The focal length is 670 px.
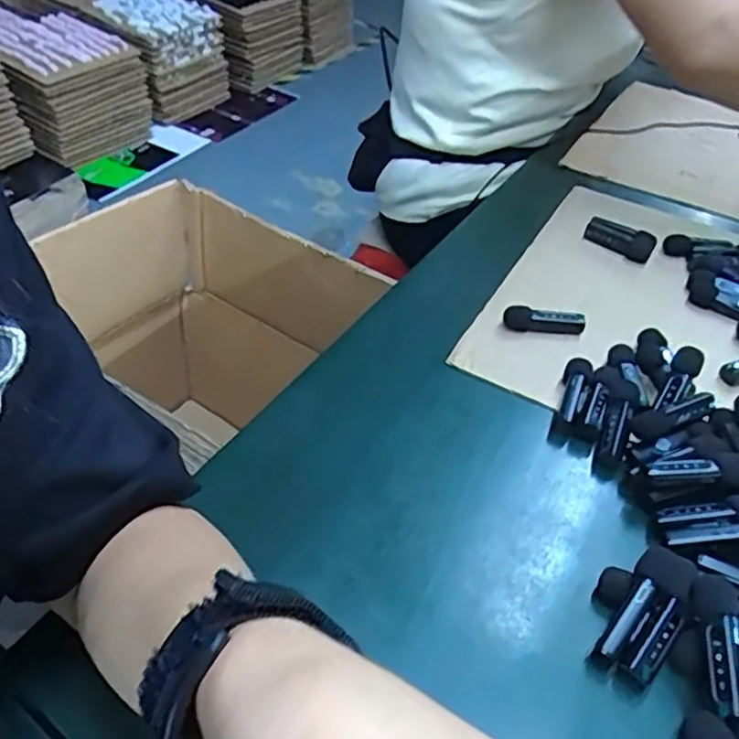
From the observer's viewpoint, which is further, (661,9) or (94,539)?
(661,9)

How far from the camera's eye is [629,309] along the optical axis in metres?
0.61

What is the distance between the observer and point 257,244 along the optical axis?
80.1cm

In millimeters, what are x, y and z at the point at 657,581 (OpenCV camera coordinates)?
(150, 111, 350)

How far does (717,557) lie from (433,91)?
0.72 metres

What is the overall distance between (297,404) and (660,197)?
52.0cm

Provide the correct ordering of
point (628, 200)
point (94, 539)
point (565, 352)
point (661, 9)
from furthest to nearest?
point (628, 200) > point (661, 9) > point (565, 352) > point (94, 539)

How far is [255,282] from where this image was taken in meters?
0.87

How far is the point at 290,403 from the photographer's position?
0.49 metres

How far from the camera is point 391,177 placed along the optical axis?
3.277ft

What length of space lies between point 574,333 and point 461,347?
10.2 cm

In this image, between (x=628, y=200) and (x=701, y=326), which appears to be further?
(x=628, y=200)

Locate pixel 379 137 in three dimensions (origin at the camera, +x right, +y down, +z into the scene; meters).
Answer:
(0.014, -0.348, 1.005)

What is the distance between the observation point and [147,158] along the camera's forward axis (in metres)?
2.27

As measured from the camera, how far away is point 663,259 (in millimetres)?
649

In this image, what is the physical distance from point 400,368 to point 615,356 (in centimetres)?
16.6

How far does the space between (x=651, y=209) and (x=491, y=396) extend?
14.90 inches

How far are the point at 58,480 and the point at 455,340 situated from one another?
34.1 cm

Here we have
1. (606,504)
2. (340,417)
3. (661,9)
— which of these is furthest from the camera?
(661,9)

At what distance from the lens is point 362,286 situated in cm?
75.7

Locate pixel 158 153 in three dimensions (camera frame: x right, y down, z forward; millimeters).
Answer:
(-725, -744, 2303)

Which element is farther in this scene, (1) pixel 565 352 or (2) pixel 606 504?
(1) pixel 565 352

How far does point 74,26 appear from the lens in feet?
7.04
